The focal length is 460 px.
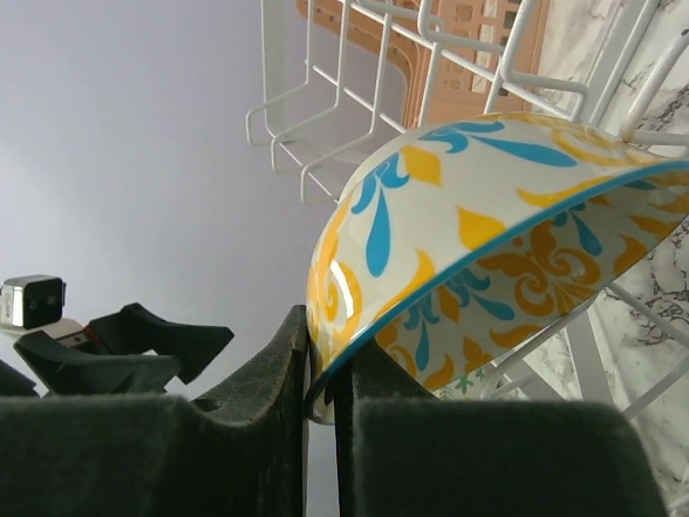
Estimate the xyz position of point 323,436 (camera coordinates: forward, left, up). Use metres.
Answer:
(0.786, 0.035, -0.303)

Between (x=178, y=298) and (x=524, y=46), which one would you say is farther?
(x=178, y=298)

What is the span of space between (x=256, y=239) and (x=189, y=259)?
11.6 cm

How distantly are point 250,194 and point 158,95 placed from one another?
209 mm

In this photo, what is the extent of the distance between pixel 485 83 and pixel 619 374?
271mm

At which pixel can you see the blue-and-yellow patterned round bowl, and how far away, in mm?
(498,240), 80 mm

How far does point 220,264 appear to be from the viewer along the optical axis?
75.0cm

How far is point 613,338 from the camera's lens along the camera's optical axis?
0.22 metres

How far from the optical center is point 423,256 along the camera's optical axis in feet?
0.28

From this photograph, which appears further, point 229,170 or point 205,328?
point 229,170

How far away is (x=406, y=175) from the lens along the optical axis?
0.10m

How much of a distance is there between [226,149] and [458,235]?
27.31 inches

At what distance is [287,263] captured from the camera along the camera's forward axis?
0.74m

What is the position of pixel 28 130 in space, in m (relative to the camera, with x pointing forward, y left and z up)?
(0.738, 0.509, 0.206)

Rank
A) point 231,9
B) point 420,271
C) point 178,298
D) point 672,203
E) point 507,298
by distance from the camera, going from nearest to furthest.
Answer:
point 420,271 → point 672,203 → point 507,298 → point 231,9 → point 178,298

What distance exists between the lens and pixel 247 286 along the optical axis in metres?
0.75

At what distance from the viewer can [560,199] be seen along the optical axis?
0.261ft

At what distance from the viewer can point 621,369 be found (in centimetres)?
21.0
